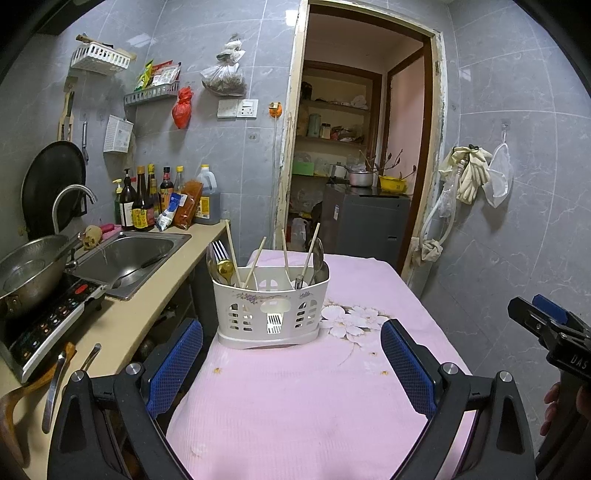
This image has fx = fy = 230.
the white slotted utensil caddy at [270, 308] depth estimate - 337mm.
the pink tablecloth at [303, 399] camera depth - 282mm.
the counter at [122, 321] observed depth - 350mm.
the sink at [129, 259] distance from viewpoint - 751mm.
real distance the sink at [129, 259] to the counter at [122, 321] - 524mm.
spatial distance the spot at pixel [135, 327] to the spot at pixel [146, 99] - 960mm.
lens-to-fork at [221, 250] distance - 359mm.
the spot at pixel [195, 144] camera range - 853mm.
